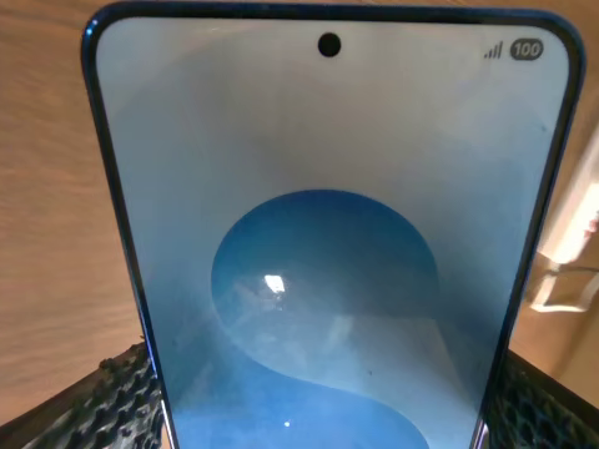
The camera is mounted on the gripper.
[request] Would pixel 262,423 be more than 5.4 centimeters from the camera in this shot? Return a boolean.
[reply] True
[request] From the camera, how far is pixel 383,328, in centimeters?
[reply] The depth is 8 centimeters.
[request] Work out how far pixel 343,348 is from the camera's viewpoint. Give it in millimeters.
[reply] The depth is 82 millimeters.
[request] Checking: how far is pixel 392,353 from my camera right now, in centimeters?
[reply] Close to 8 centimeters.
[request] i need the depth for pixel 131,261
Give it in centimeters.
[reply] 8 centimeters, roughly.
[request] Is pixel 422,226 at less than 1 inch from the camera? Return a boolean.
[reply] False
